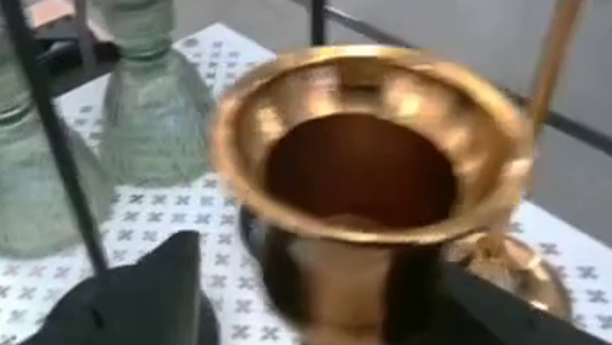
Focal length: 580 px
Give the horizontal offset in the image from the fingertips to the gold holder near (360,191).
Answer: right: 0.9 cm
Report the gold holder near (360,191)'s offset above or below the gripper's aim line in the gripper's own frame.
Answer: up: 1.9 cm
